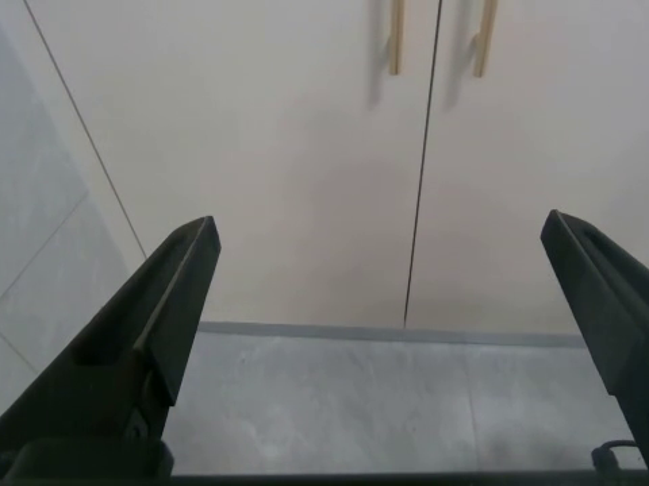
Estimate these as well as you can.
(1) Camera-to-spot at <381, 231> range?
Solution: 22.8 in
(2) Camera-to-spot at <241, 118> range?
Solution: 18.9 in
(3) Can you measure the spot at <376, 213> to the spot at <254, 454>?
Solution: 17.0 in
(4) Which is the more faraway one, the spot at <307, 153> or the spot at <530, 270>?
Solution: the spot at <530, 270>
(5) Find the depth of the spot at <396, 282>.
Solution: 25.5 in
